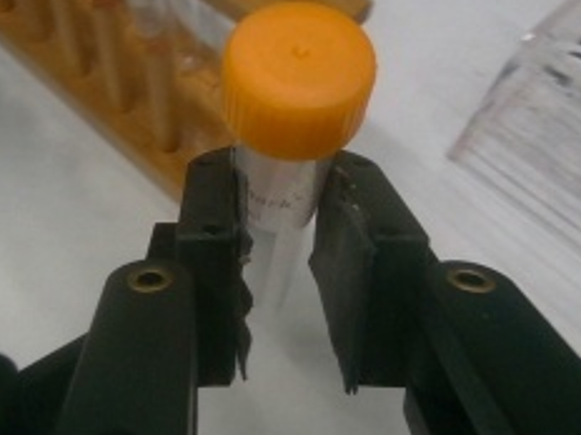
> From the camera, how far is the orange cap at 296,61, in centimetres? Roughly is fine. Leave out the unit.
6
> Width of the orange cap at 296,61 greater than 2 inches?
no
